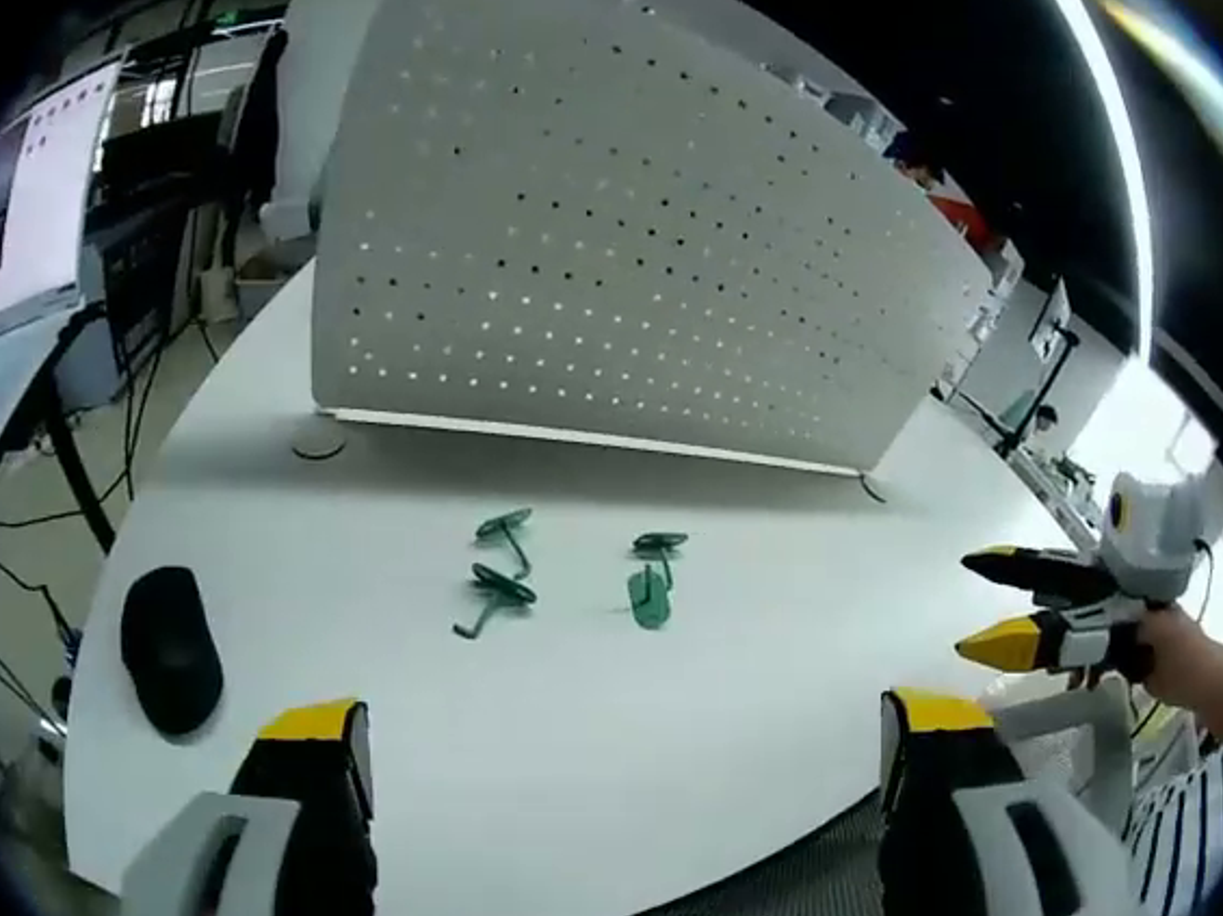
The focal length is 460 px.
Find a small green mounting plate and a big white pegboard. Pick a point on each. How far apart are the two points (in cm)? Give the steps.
Small green mounting plate: at (648, 590), depth ≈ 31.4 cm
Big white pegboard: at (594, 228), depth ≈ 29.8 cm
Difference across the image ≈ 26.5 cm
Depth difference = 31.4 − 29.8 = 1.6 cm
Straight-line distance = √(difference across the image² + depth difference²) = √(26.5² + 1.6²) = 26.5 cm
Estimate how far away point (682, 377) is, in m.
0.418
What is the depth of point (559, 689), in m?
0.244
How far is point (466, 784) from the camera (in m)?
0.183
